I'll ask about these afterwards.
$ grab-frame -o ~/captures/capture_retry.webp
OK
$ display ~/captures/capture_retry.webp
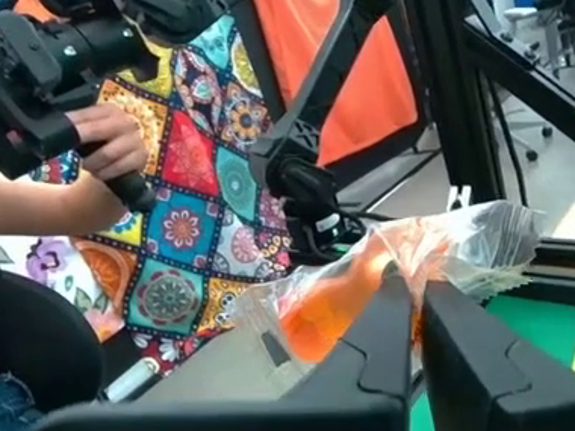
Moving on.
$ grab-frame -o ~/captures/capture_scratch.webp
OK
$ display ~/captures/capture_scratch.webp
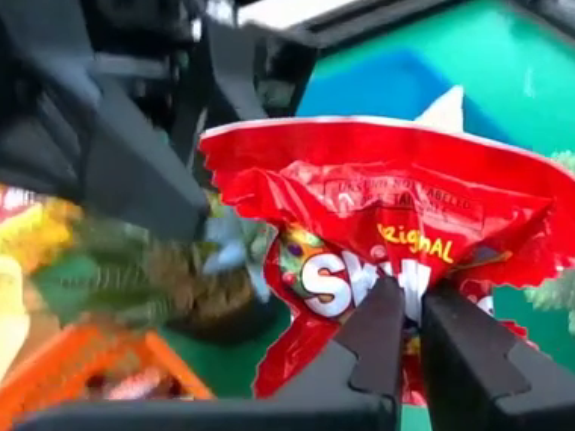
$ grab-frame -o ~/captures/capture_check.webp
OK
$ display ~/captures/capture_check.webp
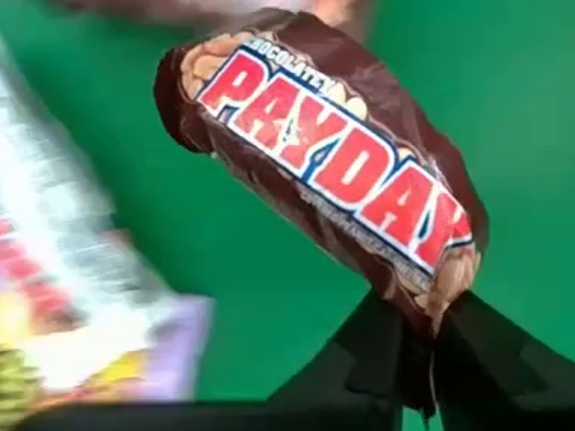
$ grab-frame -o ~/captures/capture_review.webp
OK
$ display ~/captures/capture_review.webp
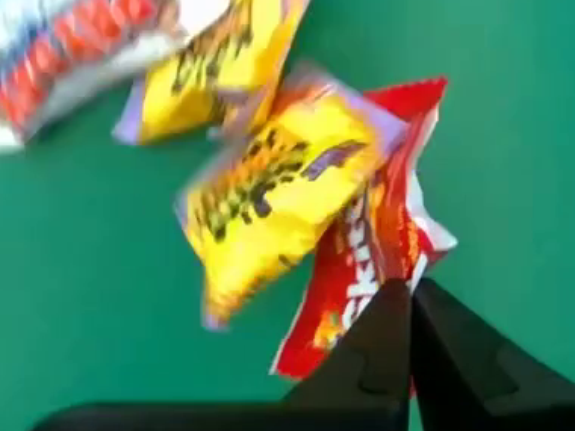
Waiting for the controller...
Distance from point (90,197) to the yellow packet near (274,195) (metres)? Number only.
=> 0.09
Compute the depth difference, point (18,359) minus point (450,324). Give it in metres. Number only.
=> 0.13
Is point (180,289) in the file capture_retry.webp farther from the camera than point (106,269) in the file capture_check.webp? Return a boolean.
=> true
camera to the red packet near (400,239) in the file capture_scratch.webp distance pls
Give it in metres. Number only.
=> 0.09
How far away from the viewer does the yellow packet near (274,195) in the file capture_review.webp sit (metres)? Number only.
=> 0.14
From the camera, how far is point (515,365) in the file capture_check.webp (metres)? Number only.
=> 0.06
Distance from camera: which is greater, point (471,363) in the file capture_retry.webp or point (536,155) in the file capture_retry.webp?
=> point (536,155) in the file capture_retry.webp
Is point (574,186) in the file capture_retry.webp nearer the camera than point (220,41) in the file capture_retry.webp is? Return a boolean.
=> true
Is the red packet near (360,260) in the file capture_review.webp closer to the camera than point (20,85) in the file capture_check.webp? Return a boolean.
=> true
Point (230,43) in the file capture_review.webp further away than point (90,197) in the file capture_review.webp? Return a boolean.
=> false
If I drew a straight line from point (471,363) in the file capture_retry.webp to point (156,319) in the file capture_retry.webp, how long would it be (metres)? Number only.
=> 2.18
